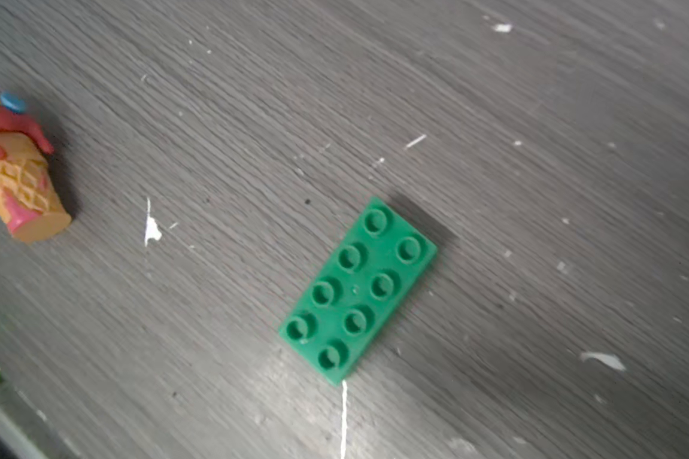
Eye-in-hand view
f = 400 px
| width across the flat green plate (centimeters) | 3.1 |
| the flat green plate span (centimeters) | 6.1 |
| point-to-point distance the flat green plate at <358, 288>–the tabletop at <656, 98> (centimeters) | 13.4 |
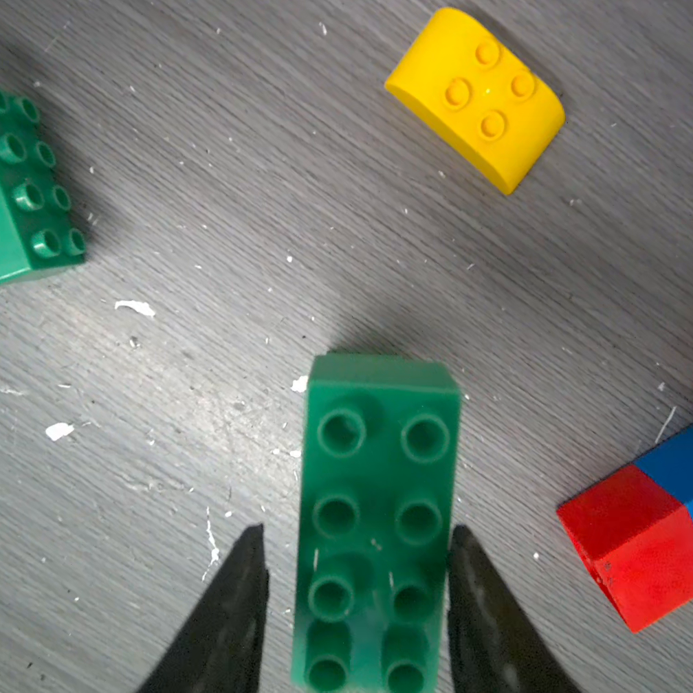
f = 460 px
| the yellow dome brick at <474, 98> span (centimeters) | 5.9 |
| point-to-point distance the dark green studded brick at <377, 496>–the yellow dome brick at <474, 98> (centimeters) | 12.6 |
